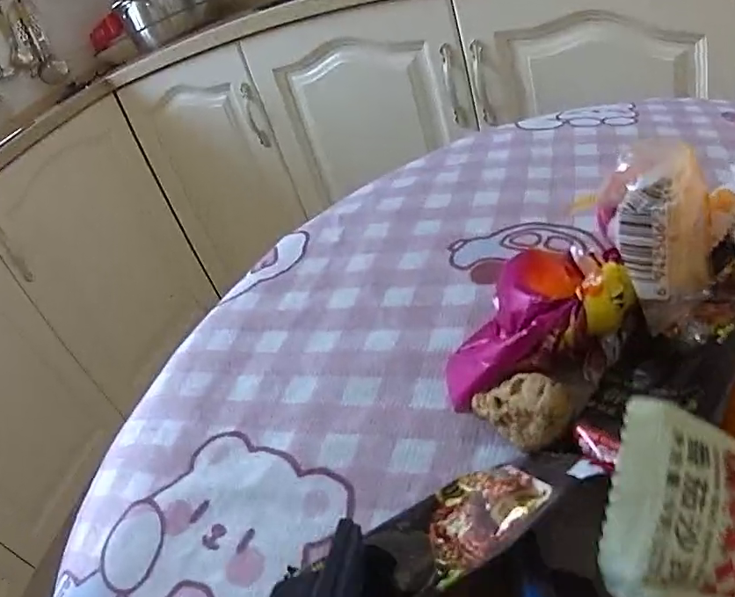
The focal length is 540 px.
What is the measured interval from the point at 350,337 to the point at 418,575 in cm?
11.5

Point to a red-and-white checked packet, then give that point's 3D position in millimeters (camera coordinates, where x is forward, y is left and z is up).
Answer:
(731, 530), at (77, -68, -41)

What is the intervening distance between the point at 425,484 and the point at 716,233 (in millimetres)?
111

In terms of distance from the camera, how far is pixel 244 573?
0.453 feet

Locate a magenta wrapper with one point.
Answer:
[512,333]

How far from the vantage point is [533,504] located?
0.104 meters

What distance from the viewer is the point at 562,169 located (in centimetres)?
26.3

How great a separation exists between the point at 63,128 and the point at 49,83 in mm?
654

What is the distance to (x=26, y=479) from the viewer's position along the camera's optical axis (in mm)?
967

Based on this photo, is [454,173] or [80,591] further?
[454,173]

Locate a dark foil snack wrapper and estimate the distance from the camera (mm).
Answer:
(476, 513), 107 mm

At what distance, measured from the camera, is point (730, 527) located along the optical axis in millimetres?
77

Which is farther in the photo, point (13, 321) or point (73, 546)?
point (13, 321)

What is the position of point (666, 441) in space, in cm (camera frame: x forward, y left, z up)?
(8.4, -5.4, -2.4)

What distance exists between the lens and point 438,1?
2.377 ft

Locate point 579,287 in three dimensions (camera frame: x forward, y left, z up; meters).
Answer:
(0.144, -0.059, 0.004)

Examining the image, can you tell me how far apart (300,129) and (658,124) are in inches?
31.81

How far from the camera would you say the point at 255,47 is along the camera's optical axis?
911mm

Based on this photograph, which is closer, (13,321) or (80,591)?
(80,591)

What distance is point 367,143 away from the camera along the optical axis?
3.151 ft
